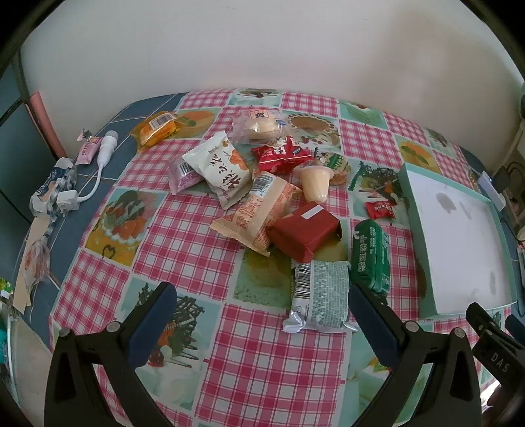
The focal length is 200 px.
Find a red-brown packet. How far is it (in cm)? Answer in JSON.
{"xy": [299, 233], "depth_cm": 17.7}
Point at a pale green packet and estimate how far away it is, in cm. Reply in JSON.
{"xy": [320, 298], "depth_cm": 15.5}
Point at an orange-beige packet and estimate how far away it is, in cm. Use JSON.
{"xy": [266, 203], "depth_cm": 19.8}
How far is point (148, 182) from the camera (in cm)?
27.2
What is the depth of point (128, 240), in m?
0.219
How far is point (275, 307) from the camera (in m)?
0.178
